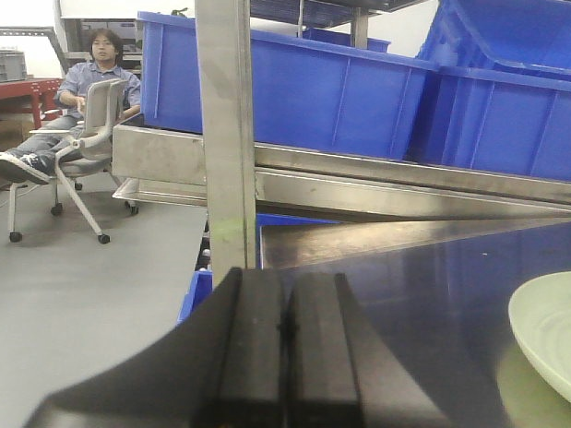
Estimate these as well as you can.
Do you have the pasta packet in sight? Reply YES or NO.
NO
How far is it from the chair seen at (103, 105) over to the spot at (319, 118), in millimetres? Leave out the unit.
1903
